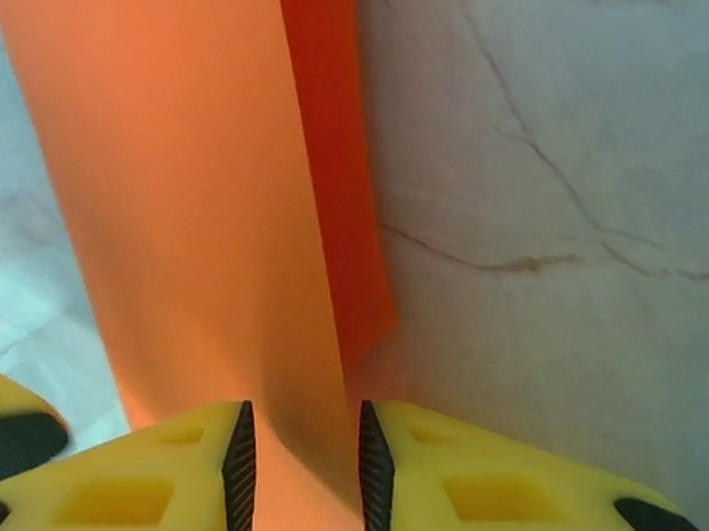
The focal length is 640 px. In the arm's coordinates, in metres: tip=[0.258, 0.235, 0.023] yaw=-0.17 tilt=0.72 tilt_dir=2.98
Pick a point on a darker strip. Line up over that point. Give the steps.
Darker strip: at (329, 46)
Spot straight below the gripper: (323, 417)
Gap right in the image: about -0.004 m
Gap up in the image: about 0.055 m
Image right, in the arm's axes = (cos(yaw), sin(yaw)) = (cos(-0.17), sin(-0.17)) = (0.986, -0.169)
Image up, in the arm's axes = (-sin(yaw), cos(yaw)) = (0.169, 0.986)
Move = gap right * image right + gap up * image up = -0.004 * (0.986, -0.169) + 0.055 * (0.169, 0.986) = (0.005, 0.055) m
Goal = tip + move = (0.258, 0.235) + (0.005, 0.055) = (0.263, 0.290) m
Distance to move = sqrt(0.005^2 + 0.055^2) = 0.055 m
Lined up already (within 0.02 m)? 0.055 >= 0.02, so no
